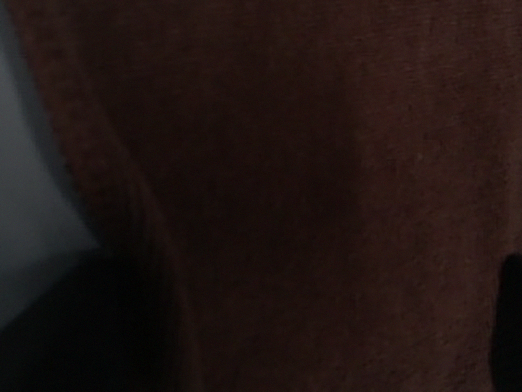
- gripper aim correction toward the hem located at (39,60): Left: 1.5 inches and up: 1.5 inches
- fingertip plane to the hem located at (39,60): 0.3 inches
